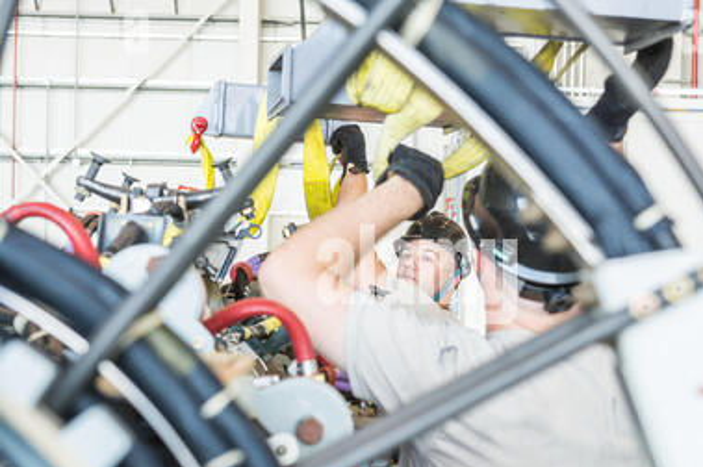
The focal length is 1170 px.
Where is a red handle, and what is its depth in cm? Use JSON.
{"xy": [264, 310], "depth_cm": 210.0}
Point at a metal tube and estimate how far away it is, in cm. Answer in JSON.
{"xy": [416, 419], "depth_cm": 135.3}
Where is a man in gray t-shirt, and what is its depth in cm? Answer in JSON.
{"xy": [412, 351], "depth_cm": 201.4}
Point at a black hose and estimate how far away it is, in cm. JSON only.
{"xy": [251, 453], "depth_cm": 142.8}
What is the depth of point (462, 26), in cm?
144.1
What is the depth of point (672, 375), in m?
1.375
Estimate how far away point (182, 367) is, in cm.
143.1
